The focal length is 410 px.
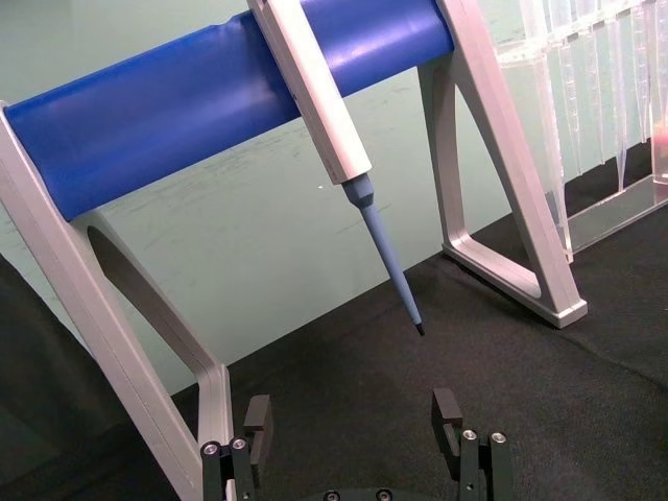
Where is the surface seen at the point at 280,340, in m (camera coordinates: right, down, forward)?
(-0.057, 0.100, 0.426)

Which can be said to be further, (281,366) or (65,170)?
(281,366)

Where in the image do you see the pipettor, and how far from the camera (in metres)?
(313, 104), 0.218 metres

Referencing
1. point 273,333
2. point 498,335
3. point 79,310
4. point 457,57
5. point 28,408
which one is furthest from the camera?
point 273,333

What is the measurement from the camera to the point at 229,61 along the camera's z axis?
0.780 feet

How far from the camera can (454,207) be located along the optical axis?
405 millimetres

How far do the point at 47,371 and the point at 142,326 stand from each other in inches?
5.38

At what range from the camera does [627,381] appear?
24.5 cm

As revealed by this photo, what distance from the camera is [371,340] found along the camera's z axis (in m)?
0.369

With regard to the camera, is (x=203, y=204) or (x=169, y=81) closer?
(x=169, y=81)

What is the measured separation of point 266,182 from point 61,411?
0.427 meters

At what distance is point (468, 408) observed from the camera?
0.267 m

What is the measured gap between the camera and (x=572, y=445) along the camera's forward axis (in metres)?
0.225

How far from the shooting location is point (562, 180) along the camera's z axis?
1.097 feet

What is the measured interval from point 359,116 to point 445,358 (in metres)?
0.477

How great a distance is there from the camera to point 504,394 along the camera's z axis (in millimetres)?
267

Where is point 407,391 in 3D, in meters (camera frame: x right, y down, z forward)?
(0.053, 0.108, 0.300)

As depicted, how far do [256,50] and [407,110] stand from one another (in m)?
0.505
